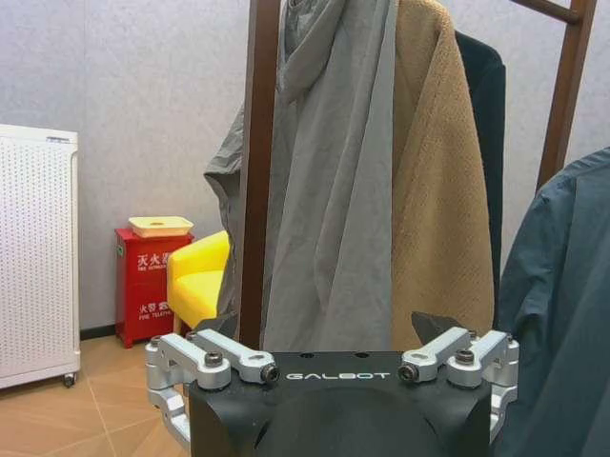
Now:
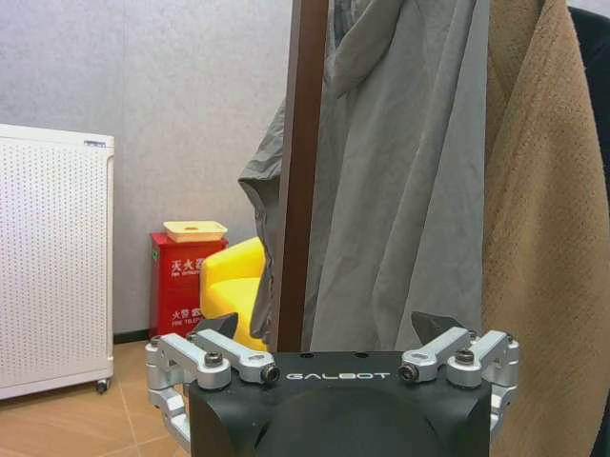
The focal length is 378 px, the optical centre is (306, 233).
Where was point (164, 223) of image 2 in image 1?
[129, 218]
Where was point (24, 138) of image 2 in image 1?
out of view
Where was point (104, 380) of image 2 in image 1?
[71, 374]
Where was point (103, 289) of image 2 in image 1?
[69, 285]
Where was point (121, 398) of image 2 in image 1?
[90, 391]
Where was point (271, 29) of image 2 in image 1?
[234, 29]
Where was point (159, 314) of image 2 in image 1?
[126, 309]
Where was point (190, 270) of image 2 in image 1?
[156, 265]
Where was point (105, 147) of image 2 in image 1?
[69, 143]
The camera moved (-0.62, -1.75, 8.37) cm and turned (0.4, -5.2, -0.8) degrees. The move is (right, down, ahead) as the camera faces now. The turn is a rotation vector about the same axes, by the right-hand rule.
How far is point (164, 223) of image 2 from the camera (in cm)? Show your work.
Match in image 1: (129, 218)
Lens distortion: small
Corrected for the turn = (129, 218) rotated by (-0.4, 5.2, 0.8) degrees = (169, 219)
Disparity in x = 169 - 164 = 5 px, too small to triangulate
Estimated depth: about 187.1 cm
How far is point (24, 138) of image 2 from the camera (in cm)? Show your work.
Match in image 1: out of view, so can't triangulate
Estimated depth: about 121.4 cm
